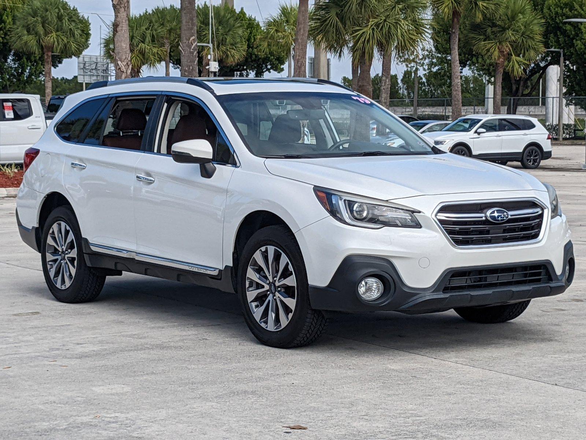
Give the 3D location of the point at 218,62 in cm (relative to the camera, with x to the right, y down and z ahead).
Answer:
(-528, -1114, 7144)

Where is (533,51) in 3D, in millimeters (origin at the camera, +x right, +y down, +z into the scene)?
(12345, -8622, 51812)

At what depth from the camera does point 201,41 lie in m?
70.1

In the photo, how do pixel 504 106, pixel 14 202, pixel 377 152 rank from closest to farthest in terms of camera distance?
pixel 377 152 < pixel 14 202 < pixel 504 106

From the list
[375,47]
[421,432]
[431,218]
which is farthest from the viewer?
[375,47]

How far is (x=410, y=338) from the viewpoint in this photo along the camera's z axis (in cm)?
687

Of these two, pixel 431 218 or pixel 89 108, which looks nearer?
pixel 431 218

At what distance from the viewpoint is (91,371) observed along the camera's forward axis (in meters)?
5.90

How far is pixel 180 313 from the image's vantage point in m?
7.89

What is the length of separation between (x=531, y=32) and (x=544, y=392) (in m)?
48.6

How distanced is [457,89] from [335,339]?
40.2 m

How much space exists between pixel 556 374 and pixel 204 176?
2.70m

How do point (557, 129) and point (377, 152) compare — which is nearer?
point (377, 152)

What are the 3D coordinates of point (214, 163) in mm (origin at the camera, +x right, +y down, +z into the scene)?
(-543, -391, 6977)

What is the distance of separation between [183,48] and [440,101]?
3974 cm

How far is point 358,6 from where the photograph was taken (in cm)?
3331

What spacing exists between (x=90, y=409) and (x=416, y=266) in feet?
6.85

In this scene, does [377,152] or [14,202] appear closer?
[377,152]

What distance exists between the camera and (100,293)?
8953 mm

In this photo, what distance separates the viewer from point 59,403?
5.18m

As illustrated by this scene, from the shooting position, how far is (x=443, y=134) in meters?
30.5

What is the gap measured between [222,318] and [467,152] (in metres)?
23.9

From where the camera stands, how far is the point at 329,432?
462 centimetres
